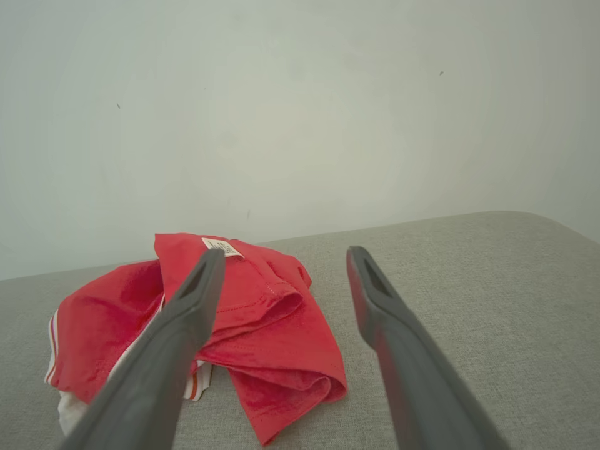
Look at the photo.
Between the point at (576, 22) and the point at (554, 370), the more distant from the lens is the point at (576, 22).
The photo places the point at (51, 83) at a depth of 0.568 meters.
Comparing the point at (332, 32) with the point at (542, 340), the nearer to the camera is the point at (542, 340).
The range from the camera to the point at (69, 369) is 0.212 meters.
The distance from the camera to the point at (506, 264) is 0.327 meters.
